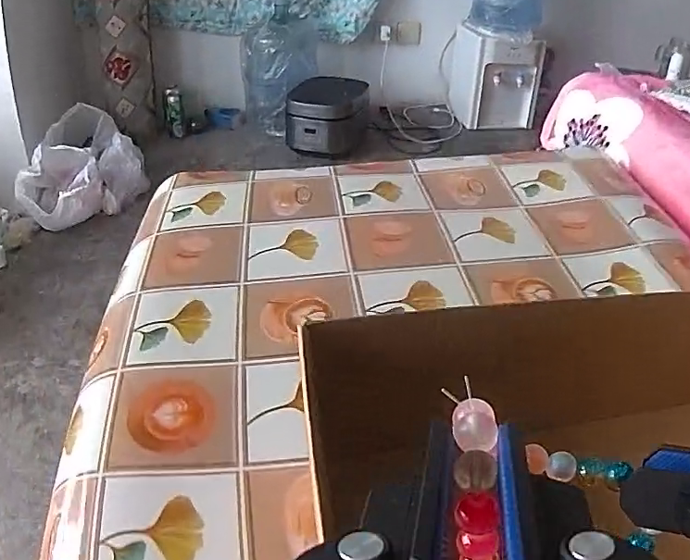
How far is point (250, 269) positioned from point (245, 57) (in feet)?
4.97

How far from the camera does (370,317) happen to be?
296 millimetres

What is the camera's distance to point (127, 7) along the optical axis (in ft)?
5.29

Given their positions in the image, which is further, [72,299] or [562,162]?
[72,299]

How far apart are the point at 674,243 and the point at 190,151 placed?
5.389 ft

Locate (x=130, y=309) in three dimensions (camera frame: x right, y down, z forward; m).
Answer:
(-0.191, 0.024, 0.477)

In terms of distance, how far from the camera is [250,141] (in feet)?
6.26

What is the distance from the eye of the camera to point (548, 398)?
1.130ft

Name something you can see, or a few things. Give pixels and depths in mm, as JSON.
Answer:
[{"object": "tablecloth-covered table", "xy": [380, 239], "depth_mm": 551}]

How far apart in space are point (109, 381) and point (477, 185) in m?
0.45

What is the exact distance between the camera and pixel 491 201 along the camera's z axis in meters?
0.61

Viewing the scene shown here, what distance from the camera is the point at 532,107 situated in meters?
1.92

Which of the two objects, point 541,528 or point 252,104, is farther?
point 252,104

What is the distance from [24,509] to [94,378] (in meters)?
0.61

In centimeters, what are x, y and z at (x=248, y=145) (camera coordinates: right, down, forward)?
(-33.8, -44.9, 187.9)

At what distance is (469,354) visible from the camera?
318 millimetres

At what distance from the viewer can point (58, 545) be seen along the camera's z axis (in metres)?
0.30

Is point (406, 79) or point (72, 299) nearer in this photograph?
point (72, 299)
